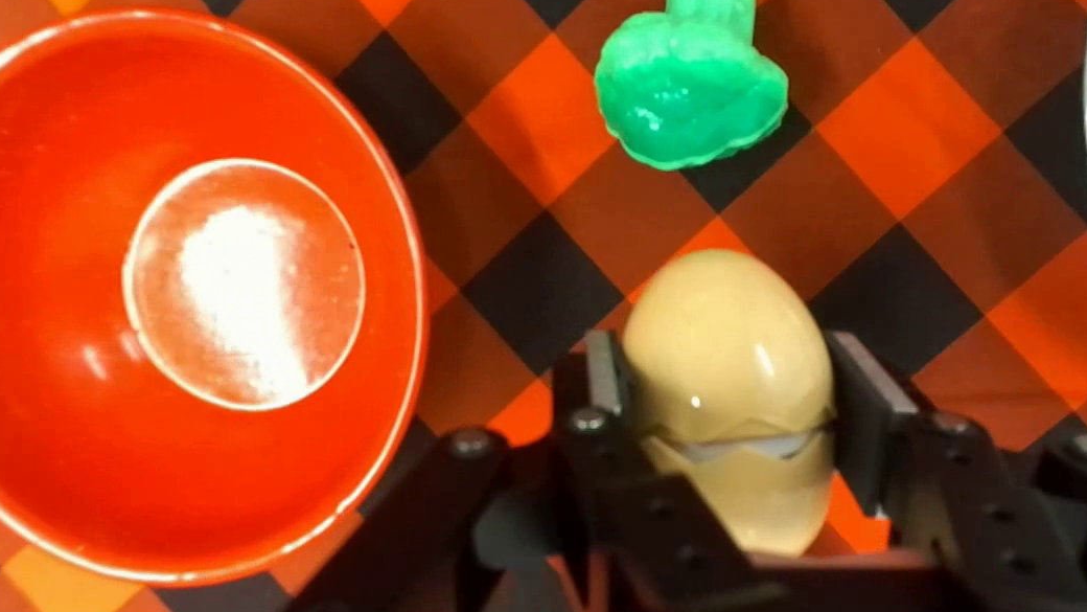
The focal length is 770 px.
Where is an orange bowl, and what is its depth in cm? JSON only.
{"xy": [19, 286], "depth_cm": 24.7}
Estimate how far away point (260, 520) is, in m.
0.227
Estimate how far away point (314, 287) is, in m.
0.262
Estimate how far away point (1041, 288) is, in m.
0.238
